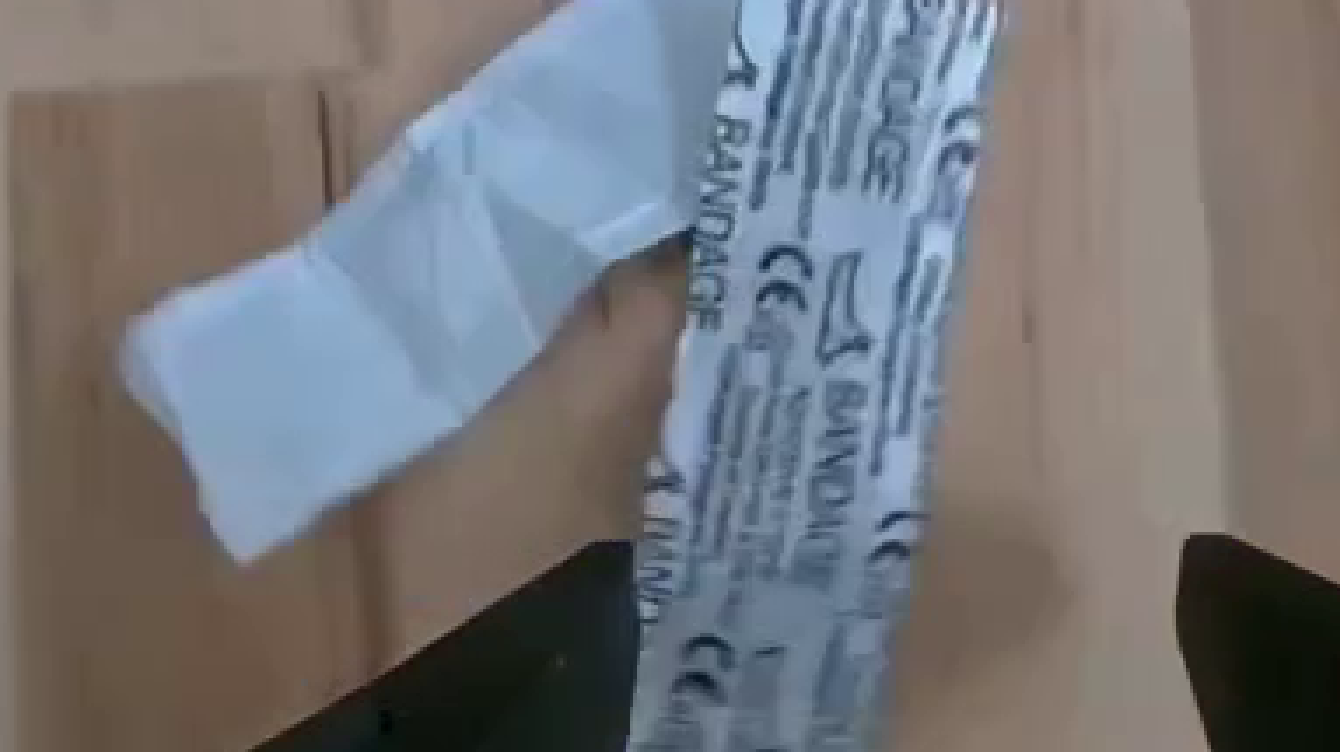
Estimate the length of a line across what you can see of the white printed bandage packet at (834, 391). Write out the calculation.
Physical size ≈ 2.8 cm
Endpoints: (676, 364), (938, 409)
Apparent size = √((938 - 676)² + (409 - 364)²) = 266 px
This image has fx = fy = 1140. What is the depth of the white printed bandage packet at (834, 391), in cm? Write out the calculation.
Depth = focal length · physical size / apparent size = 1140 · 2.8 / 266 = 12.0 cm
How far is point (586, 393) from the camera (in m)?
0.123
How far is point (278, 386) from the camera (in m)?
0.120
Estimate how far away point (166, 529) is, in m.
0.123
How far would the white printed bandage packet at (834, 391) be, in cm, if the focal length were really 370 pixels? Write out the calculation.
Depth = focal length · physical size / apparent size = 370 · 2.8 / 266 = 3.9 cm
